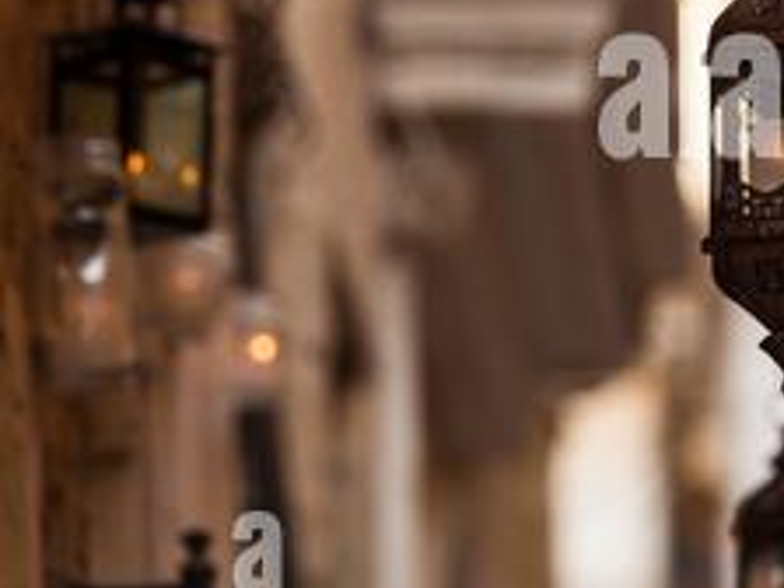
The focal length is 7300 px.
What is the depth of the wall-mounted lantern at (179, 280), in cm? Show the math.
Endpoints: (181, 236), (181, 342)
Physical size ≈ 24.4 cm
Apparent size = 342 − 236 = 106 px
Depth = focal length × physical size ÷ apparent size = 7300 × 24.4 ÷ 106 = 1680.4 cm
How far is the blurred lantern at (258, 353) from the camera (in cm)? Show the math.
Endpoints: (249, 288), (257, 400)
Physical size ≈ 28.3 cm
Apparent size = √((257 − 249)² + (400 − 288)²) = 112 px
Depth = focal length × physical size ÷ apparent size = 7300 × 28.3 ÷ 112 = 1844.6 cm
